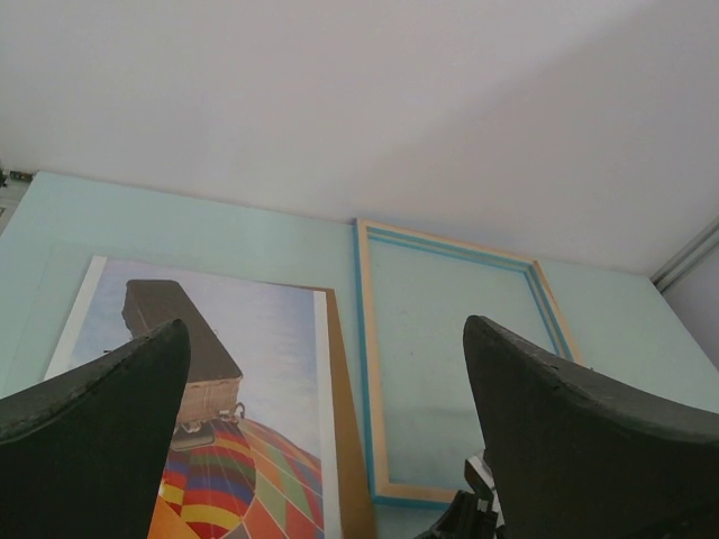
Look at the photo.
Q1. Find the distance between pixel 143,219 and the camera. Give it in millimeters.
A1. 647 mm

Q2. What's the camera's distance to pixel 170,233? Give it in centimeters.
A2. 64.6 cm

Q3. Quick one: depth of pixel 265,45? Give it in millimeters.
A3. 578 mm

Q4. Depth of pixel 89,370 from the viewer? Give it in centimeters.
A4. 9.3 cm

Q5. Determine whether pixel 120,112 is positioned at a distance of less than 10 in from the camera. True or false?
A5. False

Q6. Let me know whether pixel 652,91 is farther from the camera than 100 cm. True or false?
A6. False

